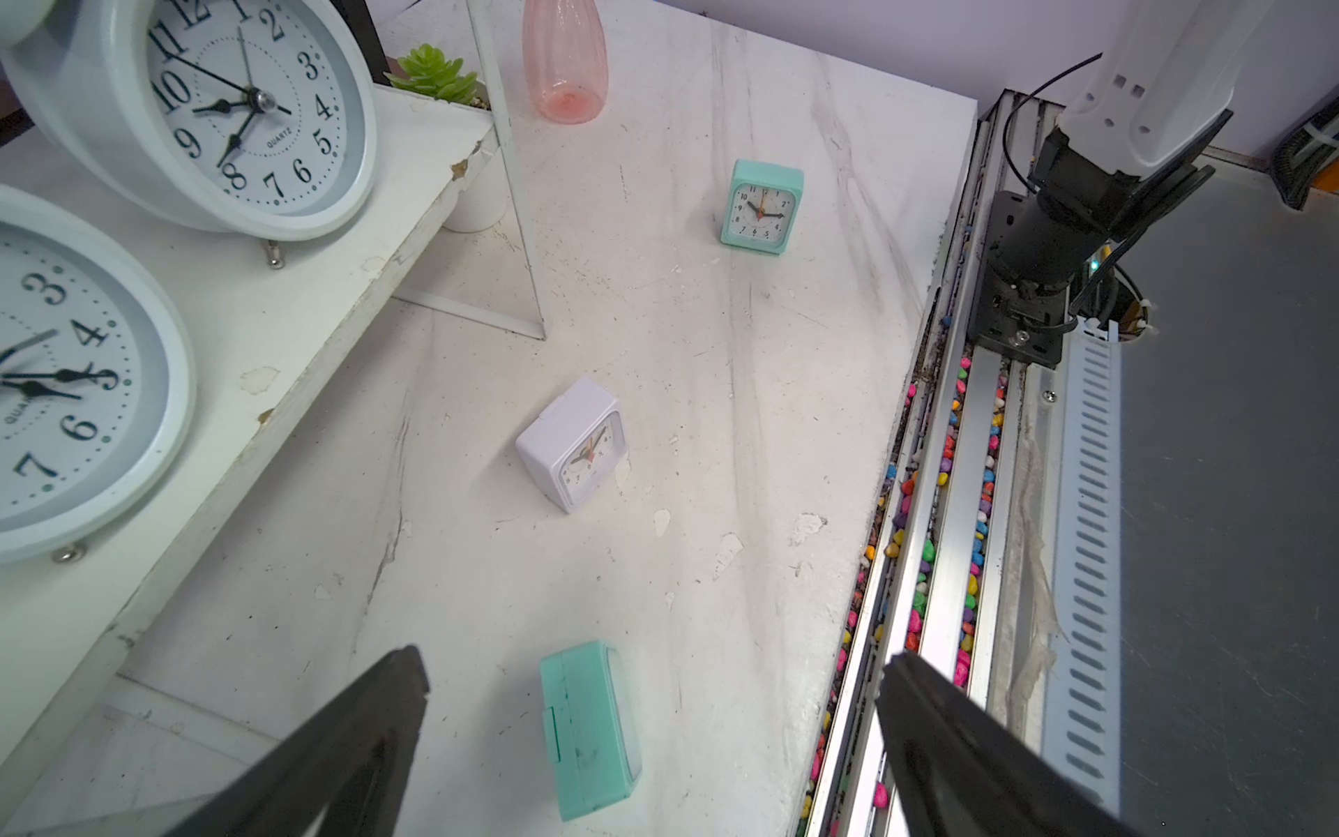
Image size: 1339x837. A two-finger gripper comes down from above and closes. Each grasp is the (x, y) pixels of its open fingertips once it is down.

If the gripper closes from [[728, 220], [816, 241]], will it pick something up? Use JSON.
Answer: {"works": false, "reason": "slips"}

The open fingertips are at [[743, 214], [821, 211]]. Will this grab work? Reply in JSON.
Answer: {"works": false, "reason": "finger_hits_object"}

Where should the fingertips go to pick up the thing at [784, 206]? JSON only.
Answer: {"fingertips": [[711, 202], [810, 209]]}

